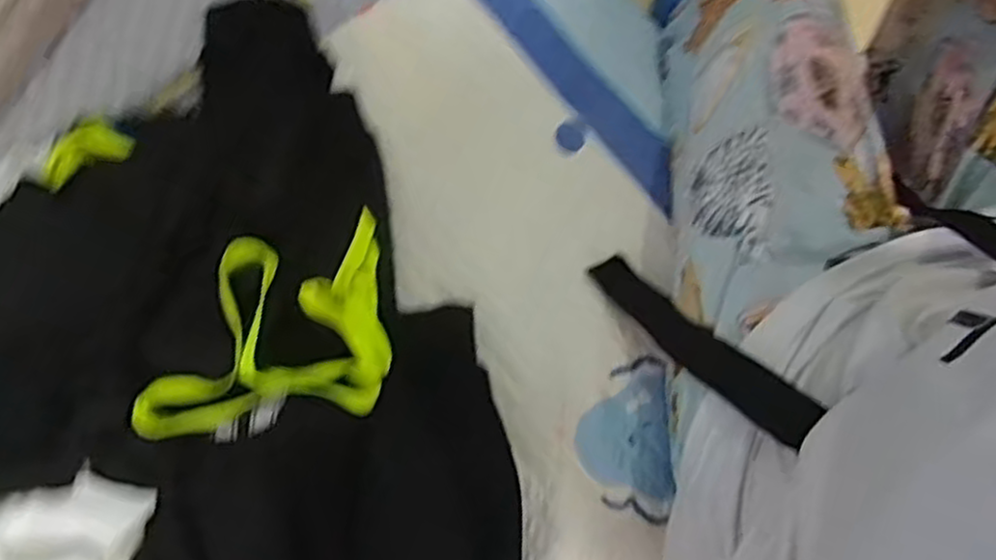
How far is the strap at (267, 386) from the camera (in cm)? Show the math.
Edge pixels: (137, 395), (379, 393)
Actual size: about 19.2 cm
Size in the image = sqrt((379 - 137)^2 + (395 - 393)^2) = 242 px
Focal length: about 750 px
Depth = focal length * actual size / size in the image = 750 * 19.2 / 242 = 59.5 cm
